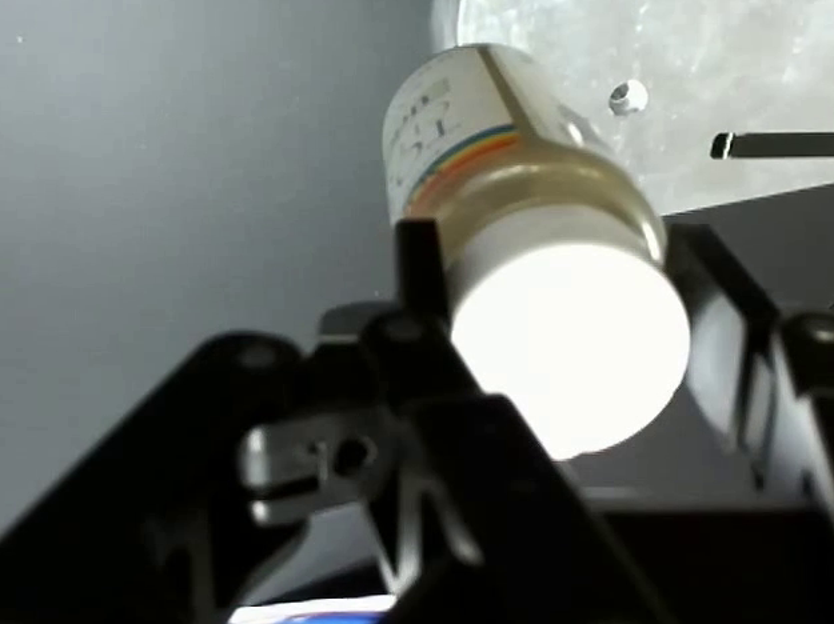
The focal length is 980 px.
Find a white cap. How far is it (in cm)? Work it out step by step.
Pixel: (566, 302)
Endpoints: (500, 218), (638, 431)
Apparent span = √((638 − 500)² + (431 − 218)²) = 254 px
True span ≈ 4.1 cm
Depth = focal length × true span / apparent span = 980 × 4.1 / 254 = 15.8 cm
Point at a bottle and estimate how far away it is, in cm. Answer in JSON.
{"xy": [501, 168], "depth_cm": 17.1}
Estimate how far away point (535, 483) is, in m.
0.090
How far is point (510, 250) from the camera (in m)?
0.149
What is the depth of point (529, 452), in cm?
9.4
